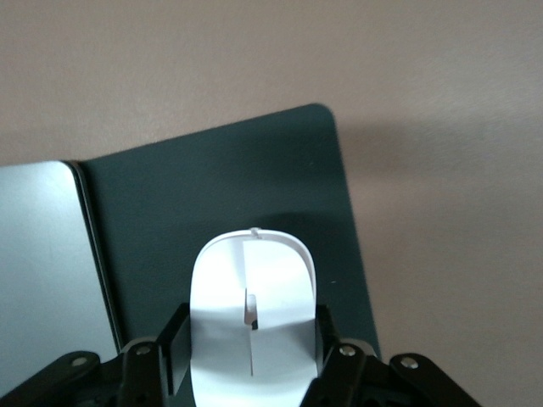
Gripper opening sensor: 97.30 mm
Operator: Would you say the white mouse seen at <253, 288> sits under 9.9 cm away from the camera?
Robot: no
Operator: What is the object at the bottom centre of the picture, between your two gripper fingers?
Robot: It is a computer mouse.
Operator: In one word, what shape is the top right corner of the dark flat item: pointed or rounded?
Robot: Rounded
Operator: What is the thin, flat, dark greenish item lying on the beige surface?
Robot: A mouse pad
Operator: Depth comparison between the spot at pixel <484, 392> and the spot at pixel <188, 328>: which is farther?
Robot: the spot at pixel <484, 392>
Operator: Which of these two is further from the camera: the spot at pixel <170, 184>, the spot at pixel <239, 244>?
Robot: the spot at pixel <170, 184>
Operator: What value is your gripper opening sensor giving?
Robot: My gripper opening sensor reads 97.30 mm.
